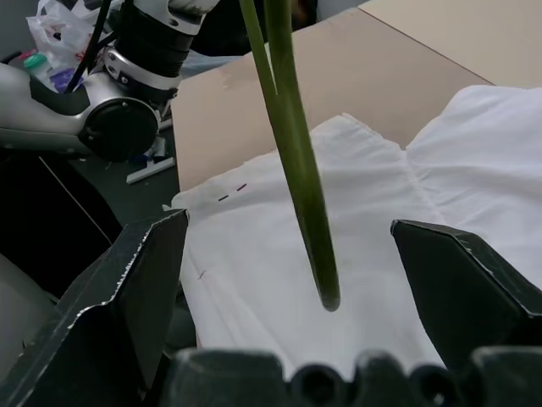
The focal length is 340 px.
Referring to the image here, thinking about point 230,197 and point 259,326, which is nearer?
point 259,326

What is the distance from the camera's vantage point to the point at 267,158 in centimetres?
39.2

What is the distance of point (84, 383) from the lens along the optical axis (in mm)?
55

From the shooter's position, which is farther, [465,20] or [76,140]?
[465,20]

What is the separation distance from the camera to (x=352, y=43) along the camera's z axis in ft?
1.714

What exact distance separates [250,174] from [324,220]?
30.4cm

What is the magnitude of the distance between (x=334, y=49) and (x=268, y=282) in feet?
1.343

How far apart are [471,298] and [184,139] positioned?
18.15 inches

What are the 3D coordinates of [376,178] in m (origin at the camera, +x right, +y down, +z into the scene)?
(0.102, -0.022, 0.316)

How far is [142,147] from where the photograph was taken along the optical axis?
1.063ft

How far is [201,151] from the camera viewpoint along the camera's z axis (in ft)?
1.475

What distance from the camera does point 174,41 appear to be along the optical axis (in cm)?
27.3

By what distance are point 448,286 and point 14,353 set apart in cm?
25.1

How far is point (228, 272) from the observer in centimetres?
29.8

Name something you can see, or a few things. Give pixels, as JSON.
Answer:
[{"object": "shorts", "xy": [382, 253]}, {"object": "wire hanger", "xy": [296, 170]}]

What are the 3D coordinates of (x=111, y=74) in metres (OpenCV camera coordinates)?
(-0.135, -0.110, 0.287)

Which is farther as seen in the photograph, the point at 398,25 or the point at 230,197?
the point at 398,25

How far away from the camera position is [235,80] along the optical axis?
0.556 meters
